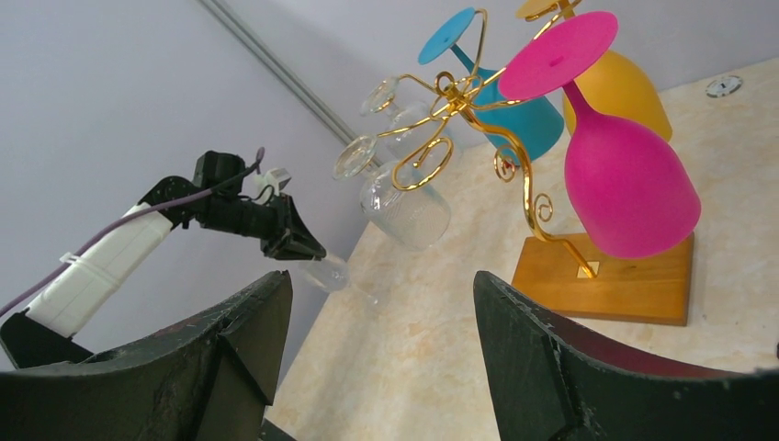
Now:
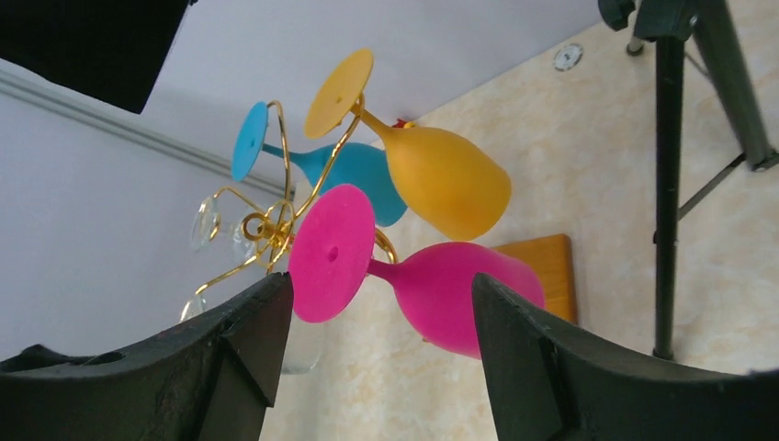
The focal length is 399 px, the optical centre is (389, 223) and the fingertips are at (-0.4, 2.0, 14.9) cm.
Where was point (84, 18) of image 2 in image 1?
out of view
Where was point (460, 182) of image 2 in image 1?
[637, 95]
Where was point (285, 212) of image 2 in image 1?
[471, 84]
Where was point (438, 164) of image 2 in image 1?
[619, 83]
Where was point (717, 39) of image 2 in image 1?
out of view
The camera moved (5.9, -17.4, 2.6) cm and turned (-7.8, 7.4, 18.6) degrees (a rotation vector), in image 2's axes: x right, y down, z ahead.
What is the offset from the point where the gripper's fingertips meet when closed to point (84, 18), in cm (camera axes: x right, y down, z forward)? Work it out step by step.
Same point in image 1: out of view, so can't triangulate
Estimated depth ≈ 14.6 cm
Right of the camera ≈ -11.4 cm
Down from the camera ≈ -7.6 cm
Offset = (right, down, depth) − fingertips = (-11.4, -7.6, 14.6) − (-0.4, 2.0, 14.9) = (-11.0, -9.6, -0.3) cm
Between the fingers? no
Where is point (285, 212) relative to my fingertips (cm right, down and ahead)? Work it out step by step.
Same point in image 1: (471, 84)
Lens distortion: small
With the camera's turn undone = (471, 84) rotated by (7.8, -7.4, -18.6) degrees = (363, 10)
Shift in y = 10 − 212 = -202 px
Pixels from centre = 10 − 223 = -213 px
Depth = (focal length × move down − pixels from centre × move ahead) ÷ shift = (399 × (-17.4) − (-213) × 2.6) ÷ (-202) = (-6942.6 − (-553.8)) ÷ (-202) = -6388.8 ÷ (-202) = 31.6 cm
Right of the camera = (x − centre x) × depth ÷ focal length = (285 − 389) × 31.6 ÷ 399 = -8.2 cm
Down from the camera = (y − centre y) × depth ÷ focal length = (212 − 223) × 31.6 ÷ 399 = -0.9 cm
Offset = (right, down, depth) − fingertips = (-8.2, -0.9, 31.6) − (-0.4, 2.0, 14.9) = (-7.8, -2.9, 16.7) cm
Between the fingers? no
